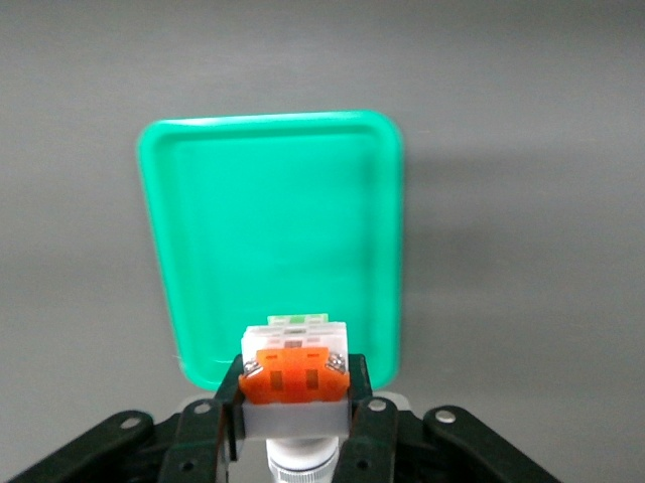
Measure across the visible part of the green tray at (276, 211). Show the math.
Physical size ~ 26.7 cm
Edges: (157, 252), (400, 248)
Size in pixels = sqrt((400 - 157)**2 + (252 - 248)**2) = 243 px
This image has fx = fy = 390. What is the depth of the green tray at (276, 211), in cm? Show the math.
Depth = focal length * physical size / size in pixels = 390 * 26.7 / 243 = 42.9 cm
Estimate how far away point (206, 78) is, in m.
0.394
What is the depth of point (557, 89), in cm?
38.3
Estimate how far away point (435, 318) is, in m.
0.481
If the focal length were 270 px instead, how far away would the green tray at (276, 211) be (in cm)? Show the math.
Depth = focal length * physical size / size in pixels = 270 * 26.7 / 243 = 29.7 cm
